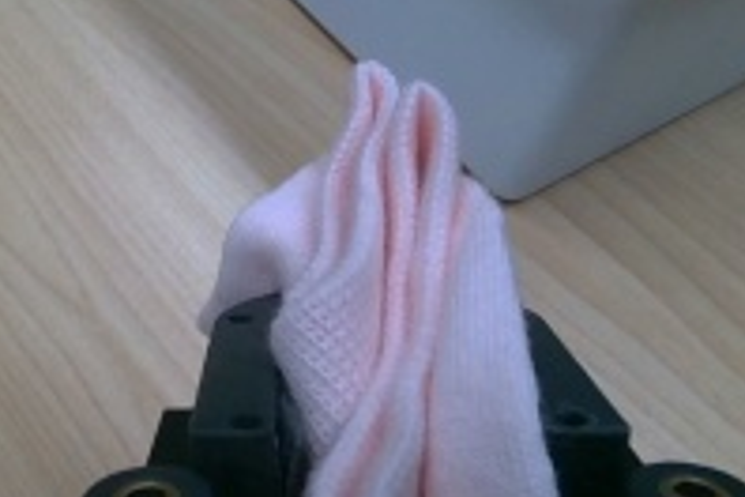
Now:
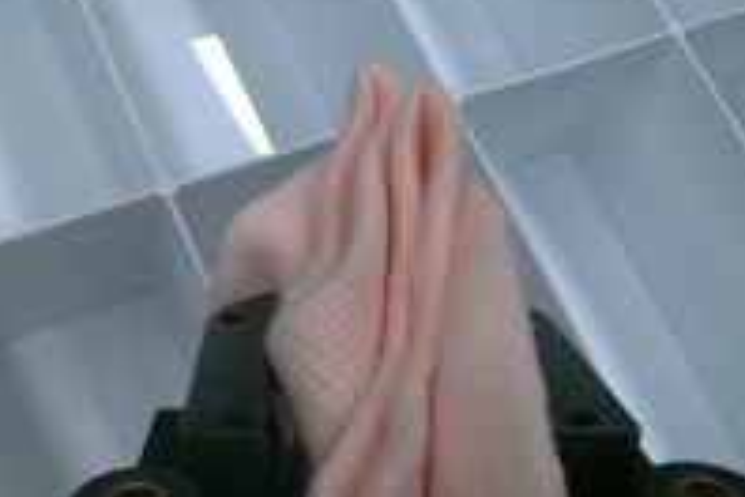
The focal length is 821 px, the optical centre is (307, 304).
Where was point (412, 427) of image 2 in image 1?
moved
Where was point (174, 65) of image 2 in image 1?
out of view
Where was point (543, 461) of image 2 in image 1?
moved
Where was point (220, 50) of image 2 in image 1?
out of view
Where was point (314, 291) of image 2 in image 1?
moved
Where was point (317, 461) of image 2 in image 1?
moved
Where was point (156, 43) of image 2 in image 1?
out of view
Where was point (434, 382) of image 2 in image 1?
moved
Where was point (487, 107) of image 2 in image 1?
out of view
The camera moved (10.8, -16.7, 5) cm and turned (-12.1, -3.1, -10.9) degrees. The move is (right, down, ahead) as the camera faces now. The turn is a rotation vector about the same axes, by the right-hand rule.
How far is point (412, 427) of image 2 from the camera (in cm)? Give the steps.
In image 1: it moved, so can't triangulate
Depth ≈ 7.9 cm
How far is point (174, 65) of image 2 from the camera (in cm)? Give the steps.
In image 1: out of view, so can't triangulate
Depth ≈ 20.8 cm
